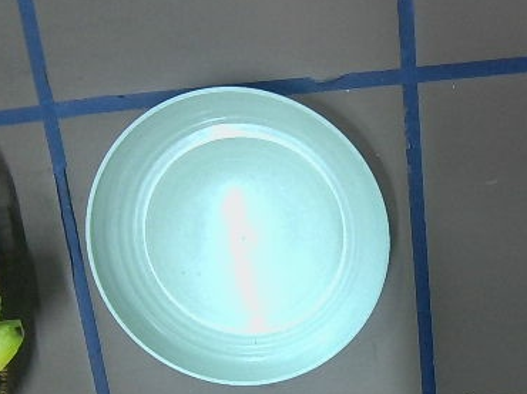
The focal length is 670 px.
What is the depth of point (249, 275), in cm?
45.6
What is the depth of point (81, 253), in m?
0.46
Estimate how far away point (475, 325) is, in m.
0.47
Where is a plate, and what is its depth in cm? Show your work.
Location: (239, 231)
Edge pixels: (92, 187), (382, 284)
Apparent span = sqrt((382 - 92)^2 + (284 - 187)^2) = 306 px
Physical span: about 19.6 cm
Distance = focal length * physical span / apparent span = 670 * 19.6 / 306 = 42.9 cm
